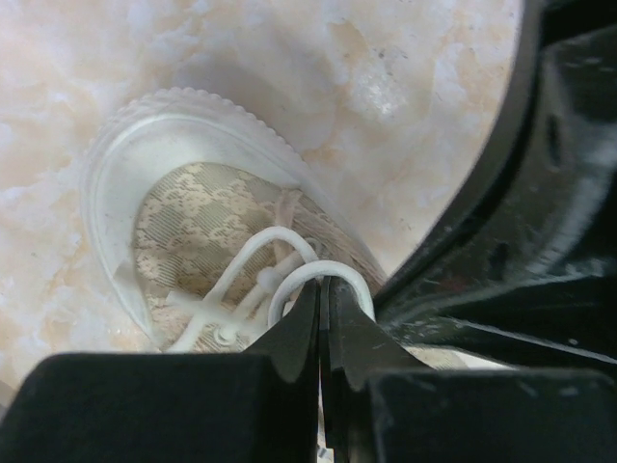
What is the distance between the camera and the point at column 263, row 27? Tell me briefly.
190 millimetres, roughly.
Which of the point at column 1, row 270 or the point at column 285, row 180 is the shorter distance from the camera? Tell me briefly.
Closer: the point at column 285, row 180
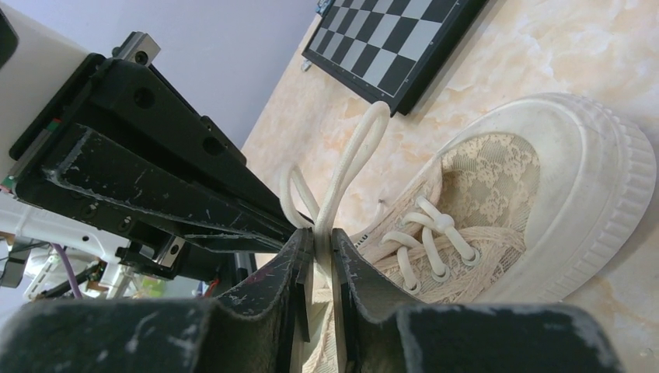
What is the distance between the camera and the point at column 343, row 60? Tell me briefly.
410 millimetres, roughly.
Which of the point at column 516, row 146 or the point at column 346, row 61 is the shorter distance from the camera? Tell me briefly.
Closer: the point at column 516, row 146
